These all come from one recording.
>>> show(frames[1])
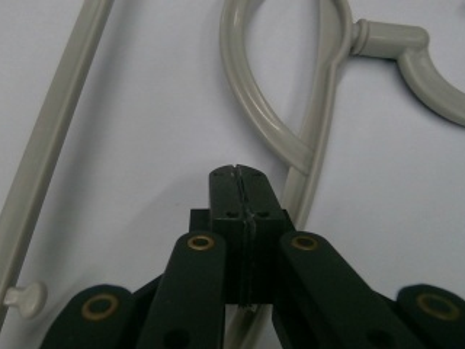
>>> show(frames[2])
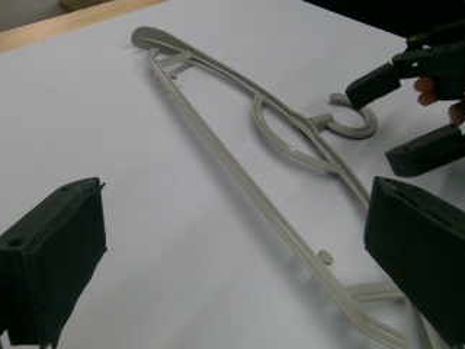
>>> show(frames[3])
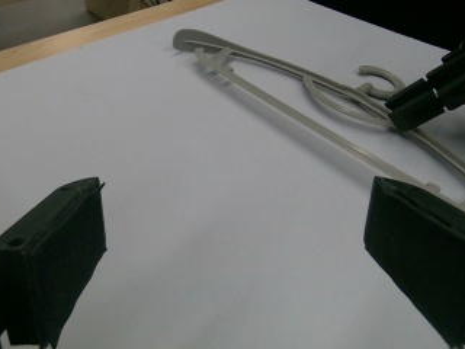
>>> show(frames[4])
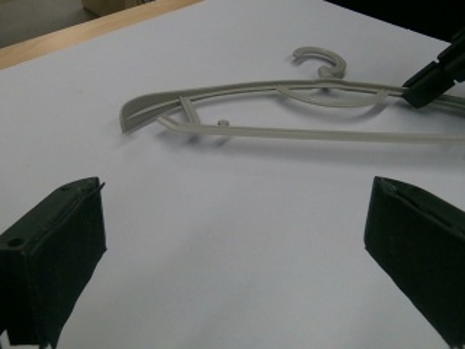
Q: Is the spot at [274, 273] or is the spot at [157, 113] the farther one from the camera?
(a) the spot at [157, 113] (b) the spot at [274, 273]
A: (a) the spot at [157, 113]
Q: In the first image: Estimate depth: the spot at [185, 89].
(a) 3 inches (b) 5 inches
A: (b) 5 inches
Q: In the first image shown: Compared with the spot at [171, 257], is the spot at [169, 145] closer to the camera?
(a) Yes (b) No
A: (b) No
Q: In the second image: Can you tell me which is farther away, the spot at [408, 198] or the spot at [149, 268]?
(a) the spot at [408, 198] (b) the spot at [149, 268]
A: (b) the spot at [149, 268]
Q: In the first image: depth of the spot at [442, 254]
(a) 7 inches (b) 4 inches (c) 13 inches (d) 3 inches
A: (b) 4 inches
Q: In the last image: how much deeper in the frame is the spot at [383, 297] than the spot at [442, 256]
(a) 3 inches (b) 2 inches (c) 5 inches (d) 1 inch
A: (c) 5 inches
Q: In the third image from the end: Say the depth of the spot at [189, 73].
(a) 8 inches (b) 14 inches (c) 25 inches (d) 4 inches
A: (b) 14 inches
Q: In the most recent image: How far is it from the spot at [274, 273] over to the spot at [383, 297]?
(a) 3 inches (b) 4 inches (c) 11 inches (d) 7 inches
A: (a) 3 inches
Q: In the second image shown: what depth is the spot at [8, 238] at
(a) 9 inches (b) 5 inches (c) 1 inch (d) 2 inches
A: (d) 2 inches
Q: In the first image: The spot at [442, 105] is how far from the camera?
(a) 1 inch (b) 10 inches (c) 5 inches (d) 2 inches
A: (c) 5 inches
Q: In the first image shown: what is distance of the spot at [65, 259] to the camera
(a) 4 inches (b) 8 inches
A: (a) 4 inches
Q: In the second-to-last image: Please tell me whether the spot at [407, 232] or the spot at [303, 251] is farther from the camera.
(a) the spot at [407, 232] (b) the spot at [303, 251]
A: (b) the spot at [303, 251]
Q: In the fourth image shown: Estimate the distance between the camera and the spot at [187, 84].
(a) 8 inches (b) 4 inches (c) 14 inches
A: (c) 14 inches
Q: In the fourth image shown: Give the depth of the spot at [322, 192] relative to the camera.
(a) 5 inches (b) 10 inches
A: (b) 10 inches
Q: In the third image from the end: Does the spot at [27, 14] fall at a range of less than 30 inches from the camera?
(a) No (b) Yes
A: (a) No
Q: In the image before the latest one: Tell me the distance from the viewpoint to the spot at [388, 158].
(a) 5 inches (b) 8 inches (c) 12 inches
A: (c) 12 inches
